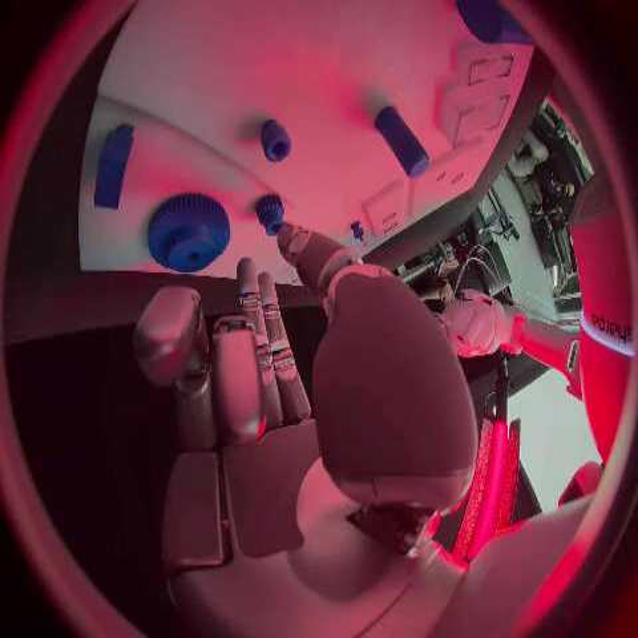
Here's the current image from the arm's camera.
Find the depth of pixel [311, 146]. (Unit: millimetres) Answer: 90 mm
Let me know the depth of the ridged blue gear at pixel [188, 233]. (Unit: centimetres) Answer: 9.6 cm
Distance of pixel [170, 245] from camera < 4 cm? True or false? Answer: false
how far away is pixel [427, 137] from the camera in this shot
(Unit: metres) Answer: 0.111 m
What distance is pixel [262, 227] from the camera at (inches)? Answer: 6.1 in
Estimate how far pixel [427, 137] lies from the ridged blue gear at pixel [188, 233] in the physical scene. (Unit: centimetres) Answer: 20.3 cm
